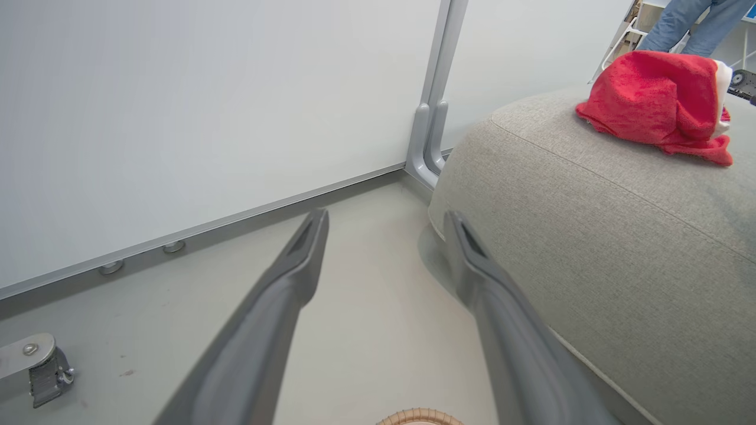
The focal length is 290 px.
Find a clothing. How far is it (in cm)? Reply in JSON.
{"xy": [654, 104], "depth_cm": 30.8}
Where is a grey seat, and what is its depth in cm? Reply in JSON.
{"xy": [612, 222], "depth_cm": 31.3}
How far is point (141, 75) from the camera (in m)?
0.340
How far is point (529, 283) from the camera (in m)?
0.400
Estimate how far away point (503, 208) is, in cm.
39.9
